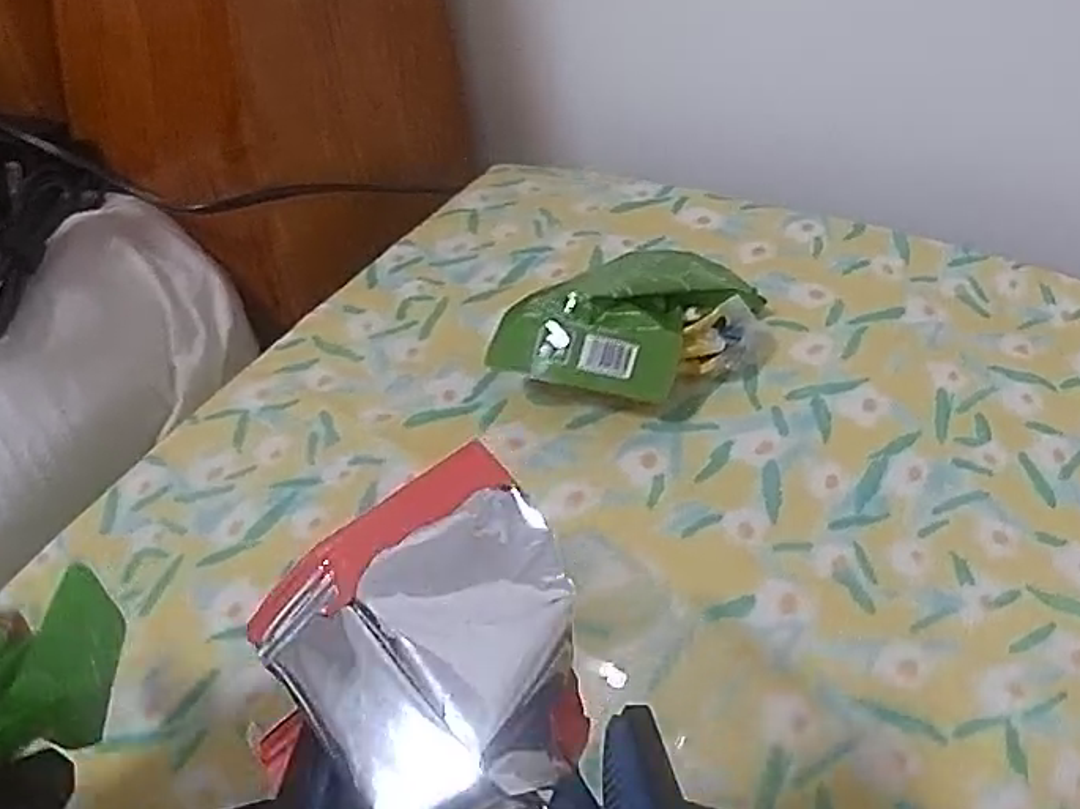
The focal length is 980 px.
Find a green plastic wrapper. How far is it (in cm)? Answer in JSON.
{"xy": [651, 313], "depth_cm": 35.1}
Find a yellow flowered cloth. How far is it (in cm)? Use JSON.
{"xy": [924, 584], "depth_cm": 27.2}
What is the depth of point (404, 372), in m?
0.381
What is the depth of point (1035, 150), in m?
0.357
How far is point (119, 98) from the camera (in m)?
0.423
